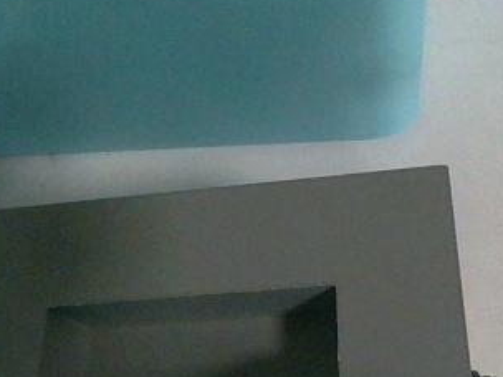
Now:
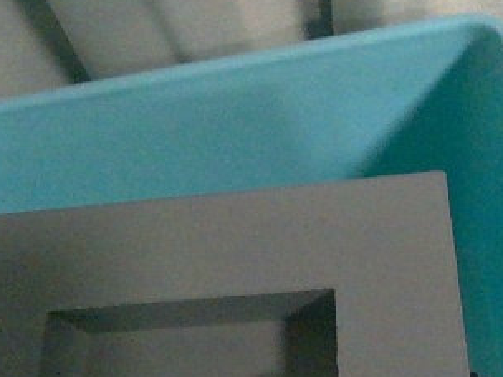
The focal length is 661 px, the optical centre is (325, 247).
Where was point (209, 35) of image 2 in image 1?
out of view
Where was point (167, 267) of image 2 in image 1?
moved
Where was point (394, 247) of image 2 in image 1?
moved
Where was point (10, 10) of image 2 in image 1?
out of view
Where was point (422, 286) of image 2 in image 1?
moved
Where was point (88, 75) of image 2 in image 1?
out of view
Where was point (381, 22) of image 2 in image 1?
out of view
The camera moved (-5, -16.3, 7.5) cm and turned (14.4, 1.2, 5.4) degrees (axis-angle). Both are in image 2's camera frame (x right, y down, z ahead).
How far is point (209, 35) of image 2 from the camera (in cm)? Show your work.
Same point in image 1: out of view, so can't triangulate
Depth ≈ 19.9 cm
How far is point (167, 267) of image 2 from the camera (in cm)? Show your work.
Same point in image 1: it moved, so can't triangulate
Depth ≈ 10.4 cm
